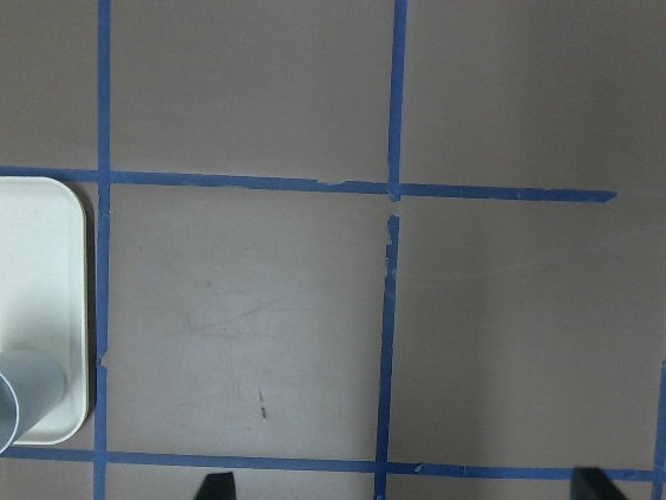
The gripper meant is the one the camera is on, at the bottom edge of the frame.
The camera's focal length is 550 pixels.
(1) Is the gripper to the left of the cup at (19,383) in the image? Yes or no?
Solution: no
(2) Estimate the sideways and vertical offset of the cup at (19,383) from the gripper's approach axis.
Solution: left: 0.258 m, down: 0.039 m
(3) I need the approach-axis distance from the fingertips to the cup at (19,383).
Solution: approx. 0.229 m
